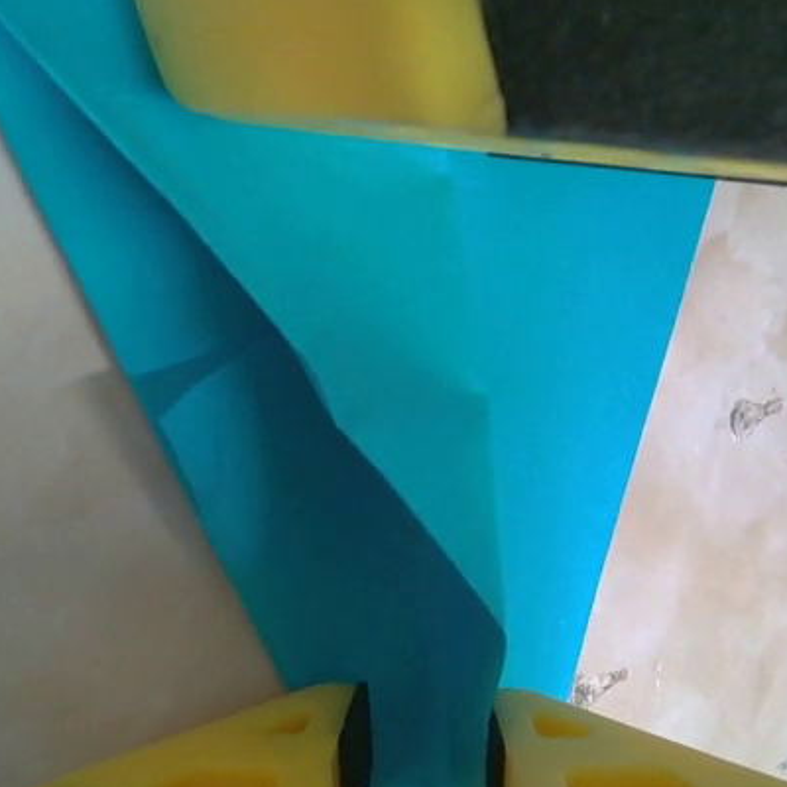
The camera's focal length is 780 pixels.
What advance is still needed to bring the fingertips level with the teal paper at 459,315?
It's 2.1 cm.
